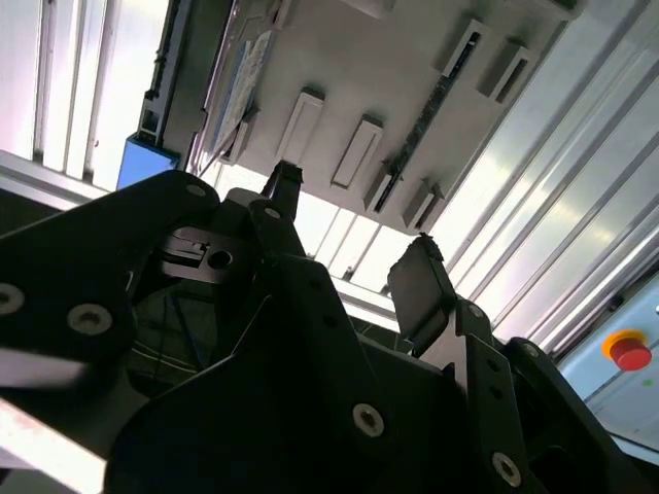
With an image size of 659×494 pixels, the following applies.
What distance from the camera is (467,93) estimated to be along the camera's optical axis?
0.288m

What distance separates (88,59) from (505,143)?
0.315 metres

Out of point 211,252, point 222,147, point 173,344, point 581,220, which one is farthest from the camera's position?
point 173,344

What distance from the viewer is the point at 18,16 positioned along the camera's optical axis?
0.277m

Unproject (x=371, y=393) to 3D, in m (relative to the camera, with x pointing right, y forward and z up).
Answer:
(0.007, 0.067, -0.025)

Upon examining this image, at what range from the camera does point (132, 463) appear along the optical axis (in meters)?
0.052

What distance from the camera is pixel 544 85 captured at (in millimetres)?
291

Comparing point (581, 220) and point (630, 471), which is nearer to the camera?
point (630, 471)

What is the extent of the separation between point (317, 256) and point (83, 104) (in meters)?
0.222

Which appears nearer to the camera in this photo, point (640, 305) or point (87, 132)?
point (87, 132)

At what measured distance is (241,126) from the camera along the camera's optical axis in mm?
269

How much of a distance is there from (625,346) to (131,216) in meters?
0.423

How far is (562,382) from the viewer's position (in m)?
0.105

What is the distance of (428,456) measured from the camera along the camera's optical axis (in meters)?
0.071

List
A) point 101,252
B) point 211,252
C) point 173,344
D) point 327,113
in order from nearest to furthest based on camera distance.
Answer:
point 101,252 < point 211,252 < point 327,113 < point 173,344

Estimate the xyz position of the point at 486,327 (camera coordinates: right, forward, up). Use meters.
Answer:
(0.045, 0.115, -0.023)

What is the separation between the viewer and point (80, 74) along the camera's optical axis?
296mm

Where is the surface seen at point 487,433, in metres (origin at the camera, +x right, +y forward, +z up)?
(0.028, 0.072, -0.033)

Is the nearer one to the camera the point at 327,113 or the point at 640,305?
the point at 327,113

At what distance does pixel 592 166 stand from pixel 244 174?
0.911 feet

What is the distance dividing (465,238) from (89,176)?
326 mm

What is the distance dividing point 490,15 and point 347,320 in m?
0.263

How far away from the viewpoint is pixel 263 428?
0.212ft
